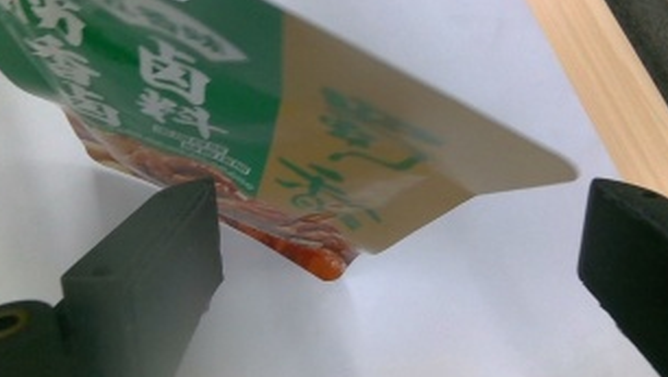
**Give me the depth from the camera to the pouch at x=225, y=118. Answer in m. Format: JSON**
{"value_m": 0.15}

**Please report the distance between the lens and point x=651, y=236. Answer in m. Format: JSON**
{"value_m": 0.08}

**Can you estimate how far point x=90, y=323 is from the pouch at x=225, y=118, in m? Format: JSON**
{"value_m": 0.09}

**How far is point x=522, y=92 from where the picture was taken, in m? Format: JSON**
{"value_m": 0.33}

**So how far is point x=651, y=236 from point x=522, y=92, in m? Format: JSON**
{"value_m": 0.28}

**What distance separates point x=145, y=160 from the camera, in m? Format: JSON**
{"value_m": 0.22}

